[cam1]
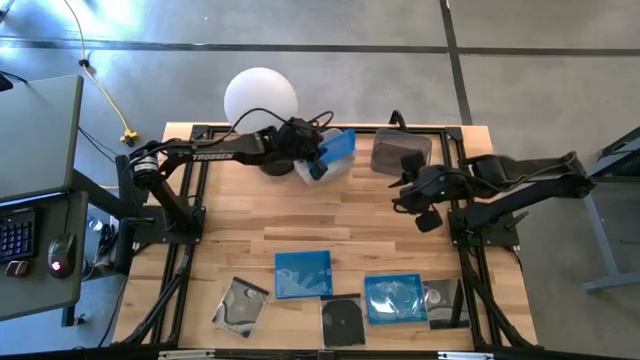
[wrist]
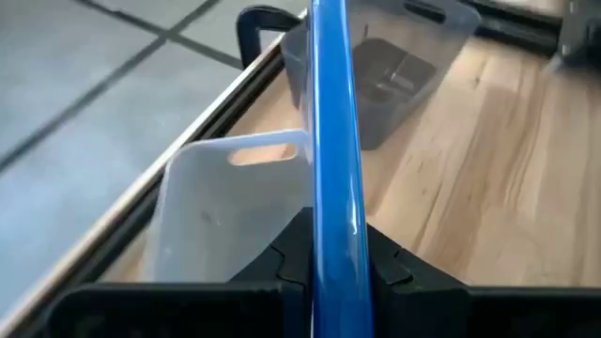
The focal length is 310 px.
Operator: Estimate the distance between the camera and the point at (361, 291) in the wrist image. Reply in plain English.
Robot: Somewhere near 67 mm.
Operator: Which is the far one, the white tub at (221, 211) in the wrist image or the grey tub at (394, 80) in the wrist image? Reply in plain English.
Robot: It's the grey tub.
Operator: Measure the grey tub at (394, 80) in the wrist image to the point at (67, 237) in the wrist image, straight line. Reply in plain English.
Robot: It comes to 1325 mm.
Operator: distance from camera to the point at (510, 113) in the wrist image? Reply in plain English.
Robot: The camera is 370 mm from the point at (510, 113) in the wrist image.
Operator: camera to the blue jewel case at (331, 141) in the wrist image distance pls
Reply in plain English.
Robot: The camera is 88 mm from the blue jewel case at (331, 141) in the wrist image.
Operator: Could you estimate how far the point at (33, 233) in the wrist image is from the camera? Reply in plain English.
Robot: Somewhere near 1154 mm.
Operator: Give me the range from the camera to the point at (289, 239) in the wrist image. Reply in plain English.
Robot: Roughly 78 mm from the viewpoint.
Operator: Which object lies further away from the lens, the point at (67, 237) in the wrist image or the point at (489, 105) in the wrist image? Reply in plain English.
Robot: The point at (67, 237) in the wrist image sits farther back.
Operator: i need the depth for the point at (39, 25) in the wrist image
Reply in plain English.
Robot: Approximately 1864 mm.
